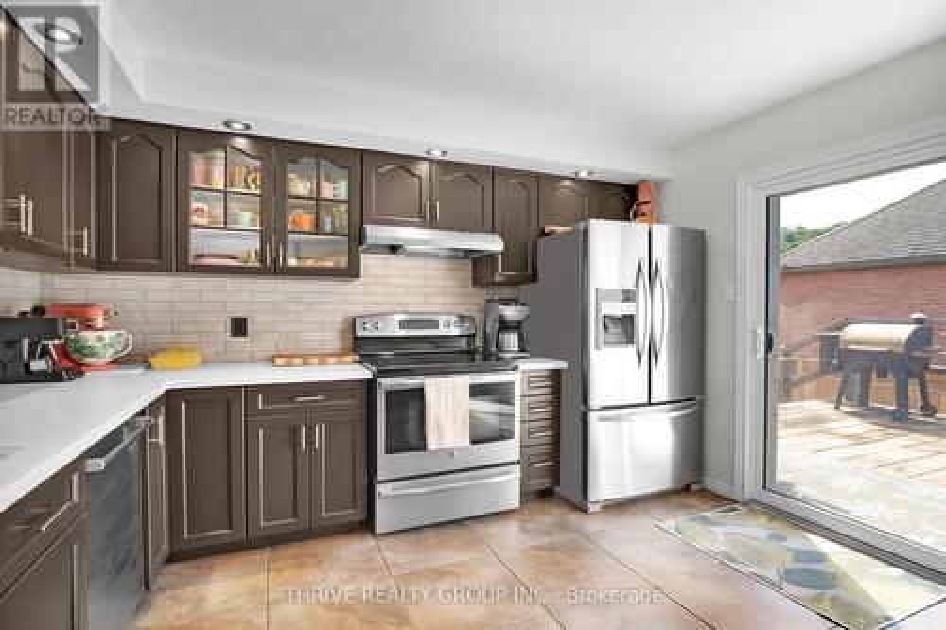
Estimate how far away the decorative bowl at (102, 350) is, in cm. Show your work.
Edge pixels: (64, 345), (133, 343)
Physical size ≈ 33.6 cm
Size in pixels = √((133 − 64)² + (345 − 343)²) = 69 px
Focal length ≈ 490 px
Depth = focal length × physical size / size in pixels = 490 × 33.6 / 69 = 238.6 cm
